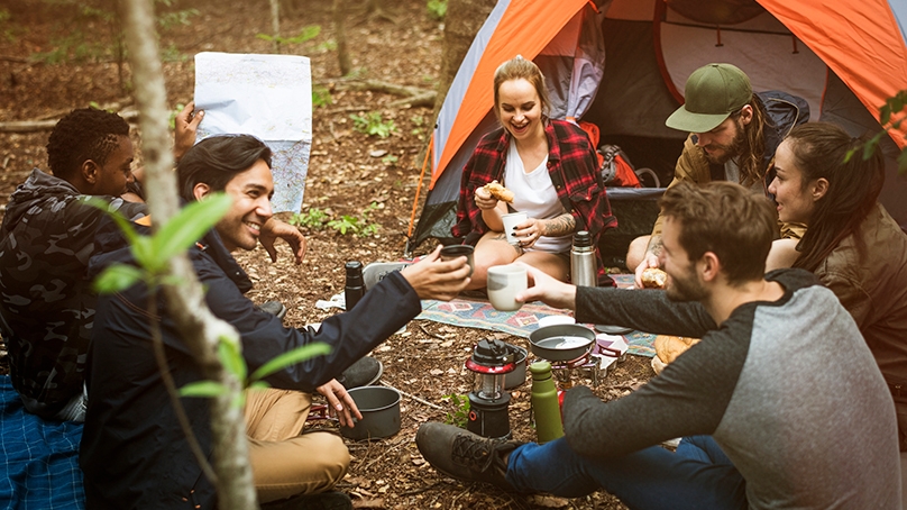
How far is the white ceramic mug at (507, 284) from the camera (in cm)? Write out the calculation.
Edge pixels: (507, 264), (507, 311)
True span parallel to the image plane ≈ 16.0 cm
Span in the image = 311 - 264 = 47 px
Focal length ≈ 780 px
Distance = focal length · true span / span in the image = 780 · 16.0 / 47 = 265.5 cm
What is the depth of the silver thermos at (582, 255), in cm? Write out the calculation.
Edge pixels: (582, 230), (584, 286)
True span parallel to the image plane ≈ 26.9 cm
Span in the image = √((584 - 582)² + (286 - 230)²) = 56 px
Distance = focal length · true span / span in the image = 780 · 26.9 / 56 = 374.7 cm
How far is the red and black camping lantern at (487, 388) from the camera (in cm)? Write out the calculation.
Edge pixels: (491, 339), (486, 437)
True span parallel to the image plane ≈ 37.6 cm
Span in the image = √((491 - 486)² + (437 - 339)²) = 98 px
Distance = focal length · true span / span in the image = 780 · 37.6 / 98 = 299.3 cm
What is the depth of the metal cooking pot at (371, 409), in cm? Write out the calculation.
Edge pixels: (340, 427), (400, 427)
True span parallel to the image plane ≈ 24.7 cm
Span in the image = 400 - 340 = 60 px
Distance = focal length · true span / span in the image = 780 · 24.7 / 60 = 321.1 cm
